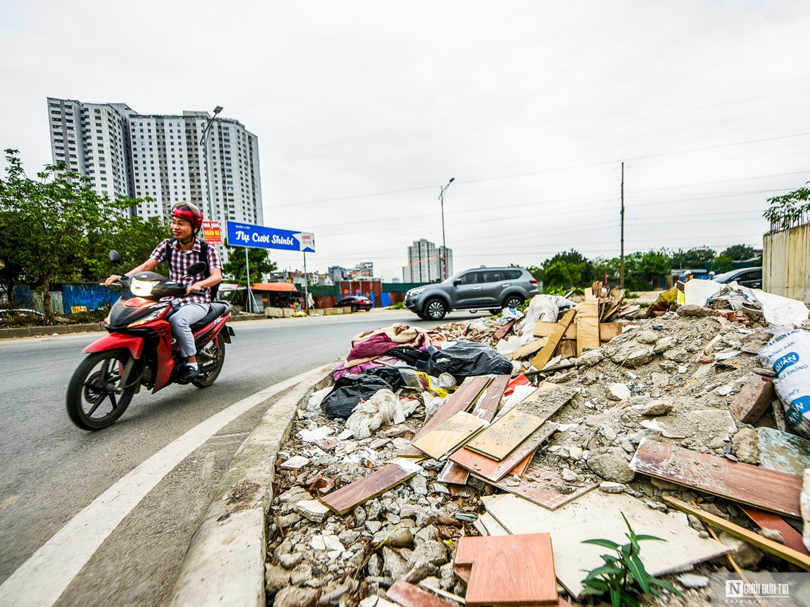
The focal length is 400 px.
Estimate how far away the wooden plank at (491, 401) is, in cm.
291.3
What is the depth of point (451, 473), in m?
2.012
